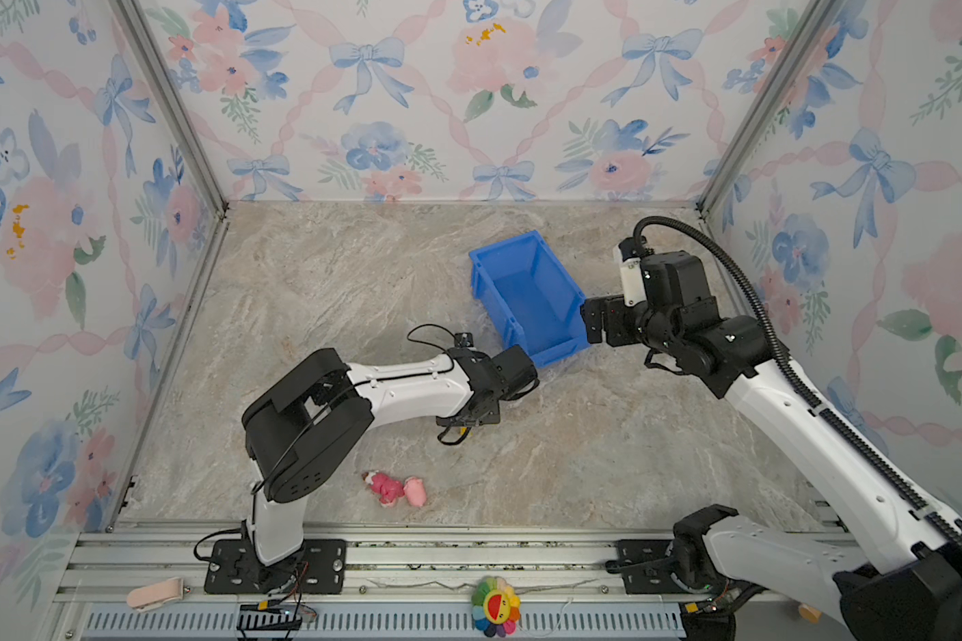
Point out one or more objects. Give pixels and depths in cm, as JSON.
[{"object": "aluminium frame rail", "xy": [571, 572], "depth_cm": 76.8}, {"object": "blue plastic bin", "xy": [519, 284], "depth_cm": 107.5}, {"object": "pink plush toy", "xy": [388, 490], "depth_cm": 79.3}]
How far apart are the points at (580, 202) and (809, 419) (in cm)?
83.9
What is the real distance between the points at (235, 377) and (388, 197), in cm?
54.3
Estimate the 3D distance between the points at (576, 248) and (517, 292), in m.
0.191
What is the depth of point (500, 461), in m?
0.857
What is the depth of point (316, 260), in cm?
112.3
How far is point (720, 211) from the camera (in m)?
1.217
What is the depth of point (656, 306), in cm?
60.6
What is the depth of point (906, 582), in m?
0.383
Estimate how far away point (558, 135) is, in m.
1.114
